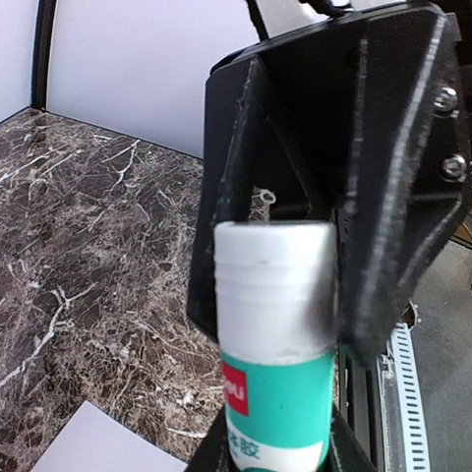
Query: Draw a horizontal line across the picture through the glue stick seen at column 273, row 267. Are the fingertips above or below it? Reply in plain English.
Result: In the picture, the fingertips are below the glue stick seen at column 273, row 267.
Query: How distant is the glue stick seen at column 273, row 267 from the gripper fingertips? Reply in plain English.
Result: approx 62 mm
